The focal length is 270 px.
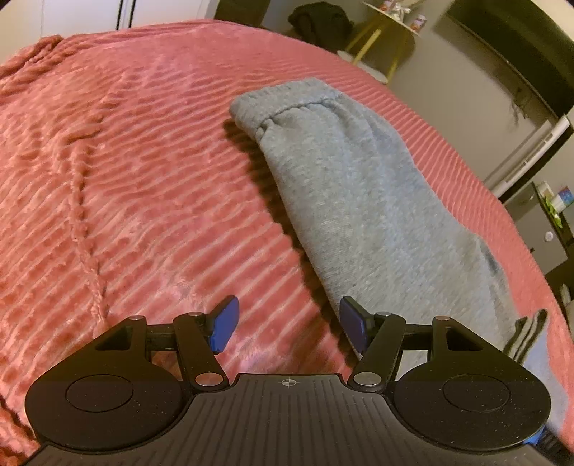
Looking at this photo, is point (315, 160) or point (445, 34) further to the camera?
point (445, 34)

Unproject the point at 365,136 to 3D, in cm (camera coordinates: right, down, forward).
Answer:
(7.3, -9.5, 23.5)

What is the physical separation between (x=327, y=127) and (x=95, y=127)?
20.6 cm

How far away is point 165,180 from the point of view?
182mm

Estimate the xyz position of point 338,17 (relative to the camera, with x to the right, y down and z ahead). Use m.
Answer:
(0.353, -1.537, 1.396)

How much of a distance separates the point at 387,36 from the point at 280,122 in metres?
1.99

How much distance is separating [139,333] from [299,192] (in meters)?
0.13

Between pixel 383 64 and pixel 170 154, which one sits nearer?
pixel 170 154

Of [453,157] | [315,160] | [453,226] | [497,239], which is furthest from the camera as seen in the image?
[453,157]

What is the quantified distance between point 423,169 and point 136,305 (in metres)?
0.43

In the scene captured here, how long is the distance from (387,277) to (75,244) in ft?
0.69

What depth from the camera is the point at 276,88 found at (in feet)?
0.75

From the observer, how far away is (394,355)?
0.233ft

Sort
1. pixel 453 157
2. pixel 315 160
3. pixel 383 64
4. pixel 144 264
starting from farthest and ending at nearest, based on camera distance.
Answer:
pixel 383 64
pixel 453 157
pixel 315 160
pixel 144 264

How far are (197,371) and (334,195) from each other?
0.465 ft

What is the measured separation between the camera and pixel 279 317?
0.537ft

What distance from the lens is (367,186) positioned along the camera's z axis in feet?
0.69

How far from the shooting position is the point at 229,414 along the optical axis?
0.05 meters

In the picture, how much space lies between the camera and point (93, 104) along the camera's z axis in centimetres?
18.5

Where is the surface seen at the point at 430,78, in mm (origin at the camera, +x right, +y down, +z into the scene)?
(1019, -1134, 1483)

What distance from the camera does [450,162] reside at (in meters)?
0.47

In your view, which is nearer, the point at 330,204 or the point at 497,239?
the point at 330,204

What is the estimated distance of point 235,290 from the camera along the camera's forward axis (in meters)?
0.16
